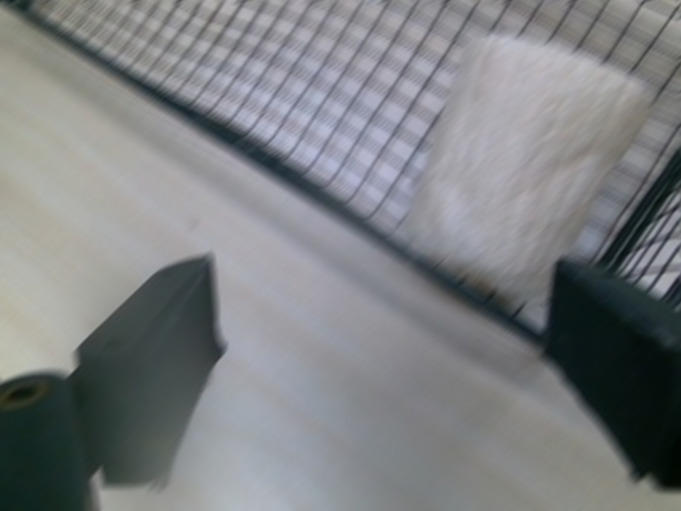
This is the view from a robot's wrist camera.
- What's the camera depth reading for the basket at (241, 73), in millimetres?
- ~248 millimetres
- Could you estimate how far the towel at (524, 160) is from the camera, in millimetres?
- ~143 millimetres
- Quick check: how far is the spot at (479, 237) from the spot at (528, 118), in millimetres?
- ~39 millimetres
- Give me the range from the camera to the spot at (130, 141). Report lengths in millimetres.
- ~262 millimetres
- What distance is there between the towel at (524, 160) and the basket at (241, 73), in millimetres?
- ~167 millimetres
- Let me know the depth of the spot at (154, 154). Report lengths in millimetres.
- ~256 millimetres
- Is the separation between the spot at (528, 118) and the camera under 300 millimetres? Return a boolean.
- true
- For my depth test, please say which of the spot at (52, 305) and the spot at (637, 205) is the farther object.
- the spot at (52, 305)
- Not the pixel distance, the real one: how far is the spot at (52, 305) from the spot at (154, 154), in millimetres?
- ~105 millimetres
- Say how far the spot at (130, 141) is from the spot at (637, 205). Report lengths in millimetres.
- ~256 millimetres
